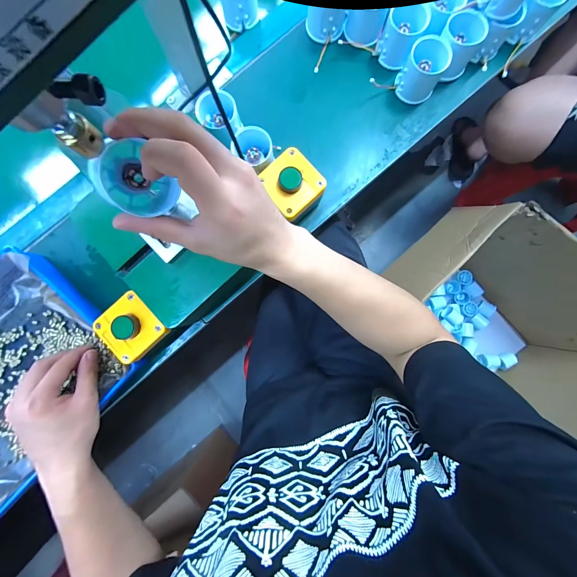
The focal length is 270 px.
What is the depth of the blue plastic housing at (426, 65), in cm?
36.4
